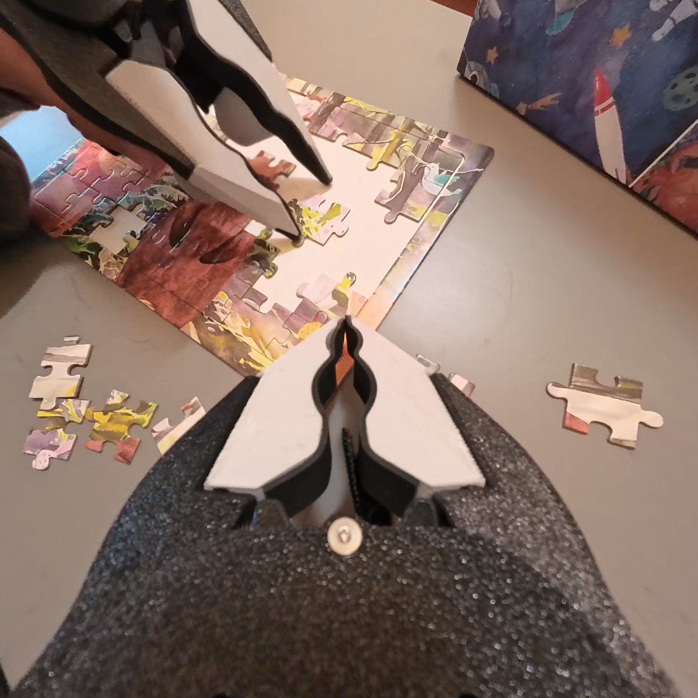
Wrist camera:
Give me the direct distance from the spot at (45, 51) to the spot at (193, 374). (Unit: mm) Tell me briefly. About 143 mm.
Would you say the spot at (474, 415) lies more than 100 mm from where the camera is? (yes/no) No
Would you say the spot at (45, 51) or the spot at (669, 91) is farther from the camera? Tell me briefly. The farther one is the spot at (669, 91).
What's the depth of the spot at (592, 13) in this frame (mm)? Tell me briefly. Roughly 154 mm from the viewpoint.
